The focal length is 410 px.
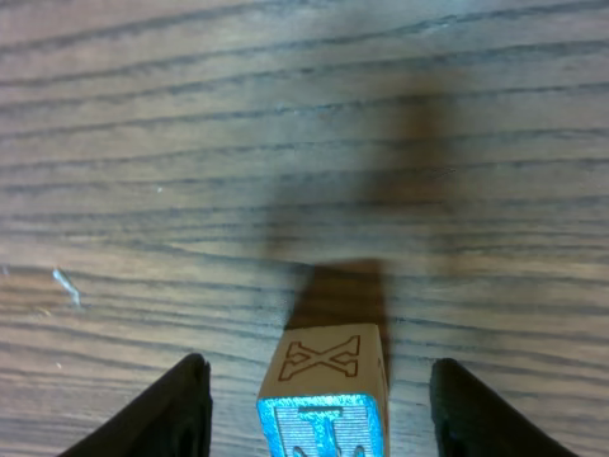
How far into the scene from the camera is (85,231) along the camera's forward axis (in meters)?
0.13

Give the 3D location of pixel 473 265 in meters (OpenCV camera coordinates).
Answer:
(0.046, 0.010, 0.109)

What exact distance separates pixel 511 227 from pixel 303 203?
0.06 meters

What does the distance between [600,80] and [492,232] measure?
4.3 cm

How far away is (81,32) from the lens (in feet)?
0.35

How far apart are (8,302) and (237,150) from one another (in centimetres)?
9.8

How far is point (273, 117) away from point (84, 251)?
0.07 metres

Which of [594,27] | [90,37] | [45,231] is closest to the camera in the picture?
[594,27]

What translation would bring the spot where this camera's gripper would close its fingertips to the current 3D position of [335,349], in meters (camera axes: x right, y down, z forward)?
(0.002, -0.002, 0.016)

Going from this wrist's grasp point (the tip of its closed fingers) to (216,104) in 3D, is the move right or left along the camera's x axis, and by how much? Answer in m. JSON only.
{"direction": "left", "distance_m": 0.029}

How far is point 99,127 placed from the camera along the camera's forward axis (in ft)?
0.38

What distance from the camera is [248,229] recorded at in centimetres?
11.8

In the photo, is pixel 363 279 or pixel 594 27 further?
pixel 363 279

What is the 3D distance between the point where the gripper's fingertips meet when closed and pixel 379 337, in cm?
2.8

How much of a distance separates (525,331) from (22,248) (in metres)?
0.15

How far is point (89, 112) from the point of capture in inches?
4.52

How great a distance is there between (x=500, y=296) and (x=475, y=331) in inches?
0.52

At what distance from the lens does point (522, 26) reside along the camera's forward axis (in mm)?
88

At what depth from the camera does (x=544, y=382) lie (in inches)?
4.59

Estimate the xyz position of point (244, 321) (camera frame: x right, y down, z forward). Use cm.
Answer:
(-1.8, 2.9, 12.9)

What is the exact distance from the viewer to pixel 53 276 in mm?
136

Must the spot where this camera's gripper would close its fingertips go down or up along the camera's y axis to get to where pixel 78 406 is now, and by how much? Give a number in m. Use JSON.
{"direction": "down", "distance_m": 0.030}

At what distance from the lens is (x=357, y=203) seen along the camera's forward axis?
0.11 metres

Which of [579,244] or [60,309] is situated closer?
[579,244]

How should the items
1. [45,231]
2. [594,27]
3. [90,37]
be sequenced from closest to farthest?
[594,27]
[90,37]
[45,231]

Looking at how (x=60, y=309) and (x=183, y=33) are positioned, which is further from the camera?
(x=60, y=309)

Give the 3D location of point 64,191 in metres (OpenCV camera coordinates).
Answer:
(-0.070, -0.011, 0.125)
